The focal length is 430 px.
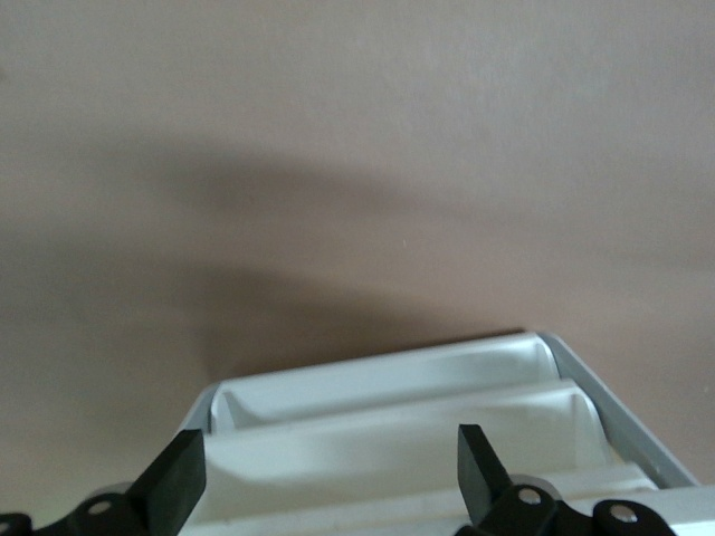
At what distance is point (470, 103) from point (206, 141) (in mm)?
176

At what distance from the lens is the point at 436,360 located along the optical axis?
0.329m

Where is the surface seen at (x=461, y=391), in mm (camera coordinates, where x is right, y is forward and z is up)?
(76, 325, -89)

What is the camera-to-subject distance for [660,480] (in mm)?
197

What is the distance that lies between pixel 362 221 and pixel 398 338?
0.098 m

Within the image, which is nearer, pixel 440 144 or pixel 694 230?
pixel 440 144

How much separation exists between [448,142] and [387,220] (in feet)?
0.219

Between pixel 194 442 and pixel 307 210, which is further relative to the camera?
pixel 307 210

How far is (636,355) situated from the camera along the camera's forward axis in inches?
13.69

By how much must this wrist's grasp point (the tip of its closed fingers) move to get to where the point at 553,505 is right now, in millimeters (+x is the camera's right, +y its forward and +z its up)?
(56, -63, 7)

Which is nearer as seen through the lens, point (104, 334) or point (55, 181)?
point (55, 181)

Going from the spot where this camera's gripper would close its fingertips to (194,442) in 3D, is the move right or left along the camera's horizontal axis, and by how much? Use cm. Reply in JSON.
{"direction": "left", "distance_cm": 4.5}

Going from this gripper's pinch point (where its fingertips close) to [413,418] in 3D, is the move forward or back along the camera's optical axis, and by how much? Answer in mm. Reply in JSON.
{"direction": "forward", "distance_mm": 107}

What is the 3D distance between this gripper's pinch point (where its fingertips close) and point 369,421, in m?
0.115

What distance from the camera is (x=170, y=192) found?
0.298m

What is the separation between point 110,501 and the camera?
105mm

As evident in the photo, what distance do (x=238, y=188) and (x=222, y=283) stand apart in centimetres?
7.2

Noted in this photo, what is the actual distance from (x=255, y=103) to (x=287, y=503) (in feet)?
0.838

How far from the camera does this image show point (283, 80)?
0.275m

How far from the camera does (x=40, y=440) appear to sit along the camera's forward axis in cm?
36.8

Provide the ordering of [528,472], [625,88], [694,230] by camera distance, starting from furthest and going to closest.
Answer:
[694,230]
[625,88]
[528,472]

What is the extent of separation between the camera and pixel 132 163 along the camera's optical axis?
291 mm

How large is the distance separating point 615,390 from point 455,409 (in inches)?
7.08

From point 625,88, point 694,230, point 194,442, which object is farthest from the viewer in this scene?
point 694,230

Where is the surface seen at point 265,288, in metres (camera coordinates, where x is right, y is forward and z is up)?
(-0.071, 0.324, -0.012)

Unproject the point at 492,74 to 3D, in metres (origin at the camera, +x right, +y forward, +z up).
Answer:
(0.084, 0.276, 0.127)

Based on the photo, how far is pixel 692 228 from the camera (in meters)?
0.312
